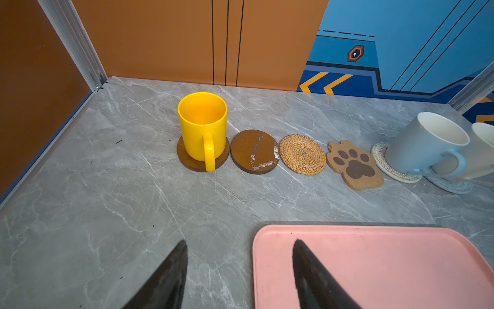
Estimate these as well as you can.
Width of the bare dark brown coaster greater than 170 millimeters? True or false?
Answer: False.
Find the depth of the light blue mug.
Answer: Approx. 319 millimeters.
